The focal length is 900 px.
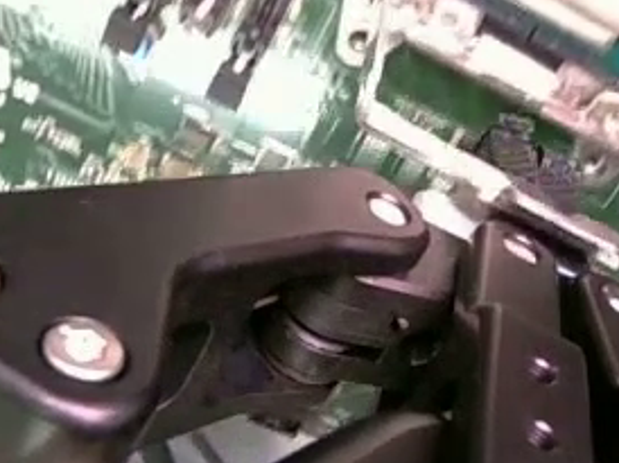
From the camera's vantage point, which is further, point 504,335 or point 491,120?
point 491,120

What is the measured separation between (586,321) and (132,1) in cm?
10.0

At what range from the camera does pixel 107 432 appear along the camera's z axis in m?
0.070

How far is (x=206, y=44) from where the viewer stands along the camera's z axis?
0.563ft

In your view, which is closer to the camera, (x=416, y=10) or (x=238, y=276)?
(x=238, y=276)

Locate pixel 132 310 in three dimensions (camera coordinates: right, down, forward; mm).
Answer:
(-15, 7, 80)

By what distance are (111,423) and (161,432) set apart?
2.8 cm

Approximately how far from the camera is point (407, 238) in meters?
0.115

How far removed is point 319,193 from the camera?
0.365ft

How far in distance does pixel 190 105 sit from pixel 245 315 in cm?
9.3

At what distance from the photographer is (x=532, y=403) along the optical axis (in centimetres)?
8.4

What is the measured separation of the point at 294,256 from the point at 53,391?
0.037 metres

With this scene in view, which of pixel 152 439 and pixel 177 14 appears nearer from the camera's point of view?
pixel 152 439

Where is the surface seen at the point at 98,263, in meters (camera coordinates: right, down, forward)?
(-0.018, 0.003, 0.084)

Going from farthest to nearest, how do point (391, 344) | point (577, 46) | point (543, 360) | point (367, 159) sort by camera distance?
1. point (367, 159)
2. point (577, 46)
3. point (391, 344)
4. point (543, 360)

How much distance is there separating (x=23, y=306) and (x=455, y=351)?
0.152 feet

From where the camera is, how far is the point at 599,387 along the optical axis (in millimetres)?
104

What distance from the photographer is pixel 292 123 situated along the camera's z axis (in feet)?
0.624

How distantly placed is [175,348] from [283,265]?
0.015m

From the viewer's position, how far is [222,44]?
0.571 feet

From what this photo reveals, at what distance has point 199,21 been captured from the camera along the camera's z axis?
0.173 m

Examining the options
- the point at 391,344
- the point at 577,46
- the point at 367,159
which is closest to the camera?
the point at 391,344

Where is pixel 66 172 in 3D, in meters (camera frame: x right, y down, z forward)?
(-0.051, -0.012, 0.201)
